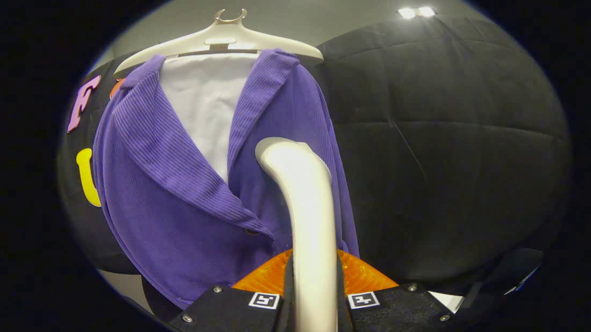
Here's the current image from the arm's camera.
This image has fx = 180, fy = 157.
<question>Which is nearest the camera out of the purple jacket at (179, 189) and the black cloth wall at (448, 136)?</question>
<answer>The purple jacket</answer>
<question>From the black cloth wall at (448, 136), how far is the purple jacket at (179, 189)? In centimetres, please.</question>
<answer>64.5 cm</answer>
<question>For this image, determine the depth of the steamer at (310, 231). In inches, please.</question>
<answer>4.4 in</answer>
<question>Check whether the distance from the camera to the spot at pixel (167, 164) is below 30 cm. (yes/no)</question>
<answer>Yes</answer>
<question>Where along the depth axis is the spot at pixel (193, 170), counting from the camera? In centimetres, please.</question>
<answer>15.2 cm</answer>
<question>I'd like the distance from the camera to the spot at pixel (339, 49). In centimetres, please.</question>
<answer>70.6 cm</answer>
